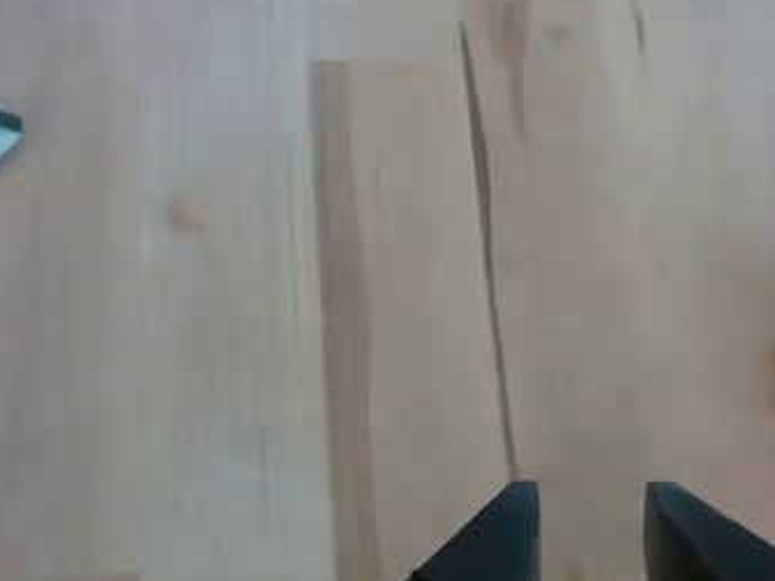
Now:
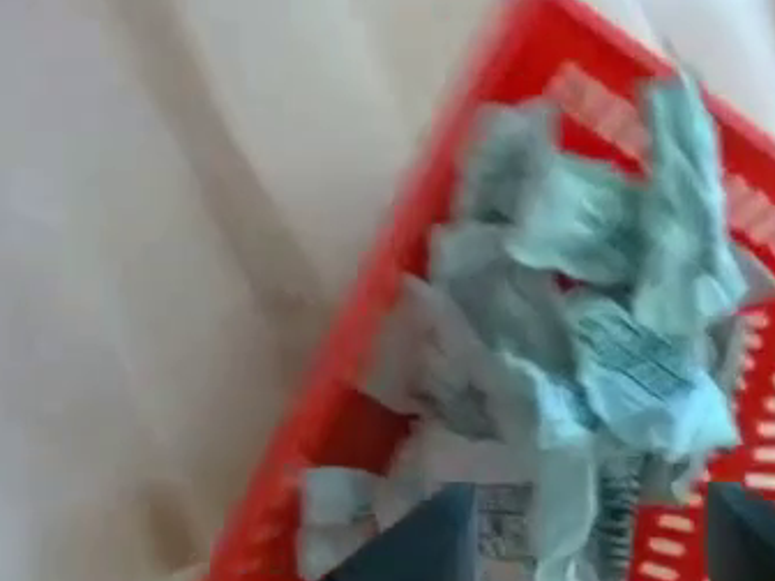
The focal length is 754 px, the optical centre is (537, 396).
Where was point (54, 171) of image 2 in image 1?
[762, 109]
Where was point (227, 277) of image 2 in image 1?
out of view
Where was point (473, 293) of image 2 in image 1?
out of view
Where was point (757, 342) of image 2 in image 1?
out of view
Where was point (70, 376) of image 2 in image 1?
[746, 247]
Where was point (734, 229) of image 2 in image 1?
out of view
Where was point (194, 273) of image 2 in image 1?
out of view
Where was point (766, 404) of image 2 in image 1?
out of view
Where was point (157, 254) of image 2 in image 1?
out of view
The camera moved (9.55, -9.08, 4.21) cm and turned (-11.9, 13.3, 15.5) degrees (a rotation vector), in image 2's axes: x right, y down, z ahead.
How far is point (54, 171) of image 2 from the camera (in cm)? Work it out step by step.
In image 1: (762, 109)
Lens distortion: small
Corrected for the turn = (762, 109) rotated by (11.9, -13.3, -15.5) degrees = (484, -107)
Shift in x = 484 - 54 = 430 px
Pixels from centre = 484 - 537 = -53 px
Depth = (focal length * move right - pixels from centre * move ahead) / shift = (754 * 9.55 - (-53) * 4.21) / 430 = (7200.7 - (-223.13)) / 430 = 7423.83 / 430 = 17.3 cm
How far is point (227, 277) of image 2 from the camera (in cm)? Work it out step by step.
In image 1: out of view, so can't triangulate
Depth ~ 18.1 cm
